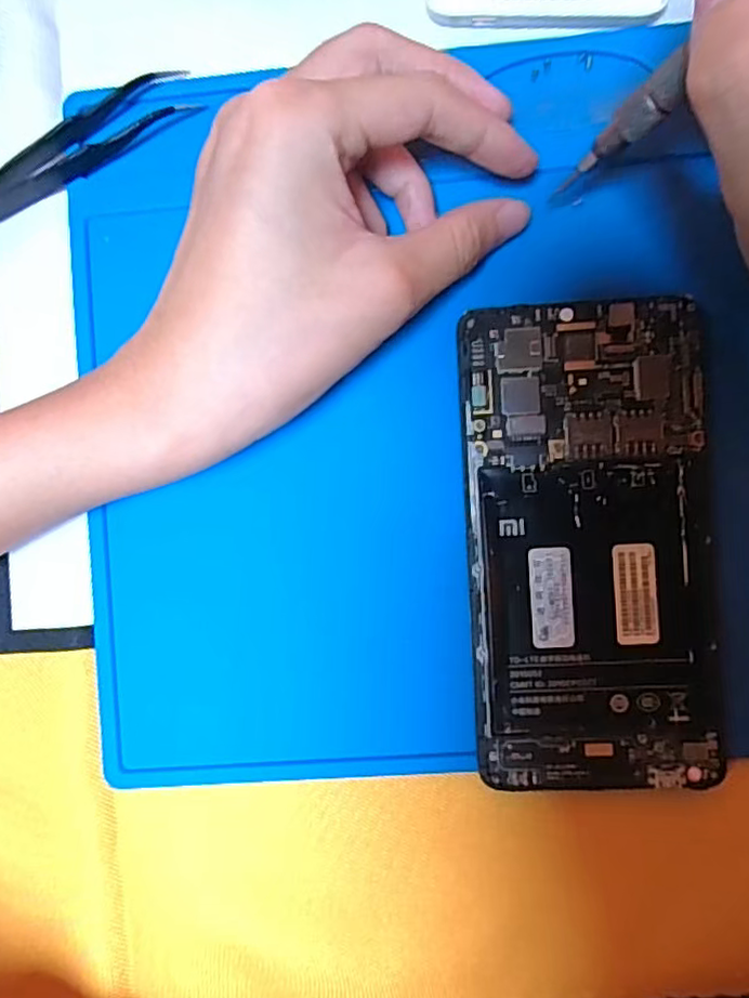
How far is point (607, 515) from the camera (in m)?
0.20
